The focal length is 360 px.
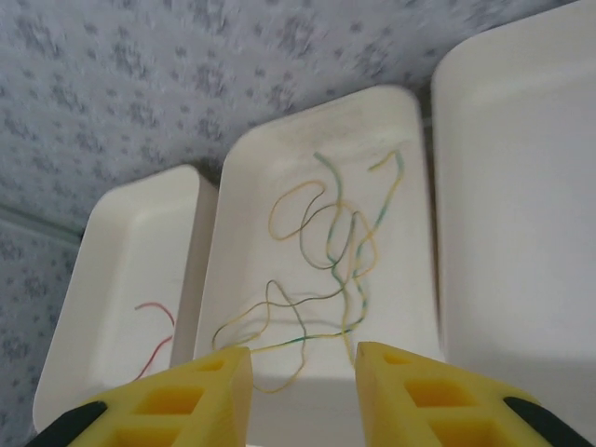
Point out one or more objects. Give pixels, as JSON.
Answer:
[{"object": "short red cable", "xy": [160, 350]}]

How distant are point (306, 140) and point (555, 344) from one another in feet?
1.152

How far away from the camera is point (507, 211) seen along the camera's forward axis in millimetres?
356

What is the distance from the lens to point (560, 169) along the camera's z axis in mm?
346

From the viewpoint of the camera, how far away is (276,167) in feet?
1.732

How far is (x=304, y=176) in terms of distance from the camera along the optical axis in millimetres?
504

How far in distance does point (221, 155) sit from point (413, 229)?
0.309 meters

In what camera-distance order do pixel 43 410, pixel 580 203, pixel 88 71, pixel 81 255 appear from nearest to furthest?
pixel 580 203
pixel 88 71
pixel 43 410
pixel 81 255

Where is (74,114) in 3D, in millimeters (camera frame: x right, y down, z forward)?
(-295, -144, 471)

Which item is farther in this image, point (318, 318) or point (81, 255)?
point (81, 255)

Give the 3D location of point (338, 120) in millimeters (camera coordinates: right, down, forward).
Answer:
(49, -129, 453)

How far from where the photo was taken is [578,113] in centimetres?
35.6

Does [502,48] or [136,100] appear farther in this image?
[136,100]

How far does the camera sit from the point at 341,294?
0.410m

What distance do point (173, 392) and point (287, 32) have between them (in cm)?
37.0

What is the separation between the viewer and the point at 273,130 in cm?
47.8

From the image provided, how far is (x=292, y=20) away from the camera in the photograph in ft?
1.156

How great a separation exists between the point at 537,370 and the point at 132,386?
0.334 m
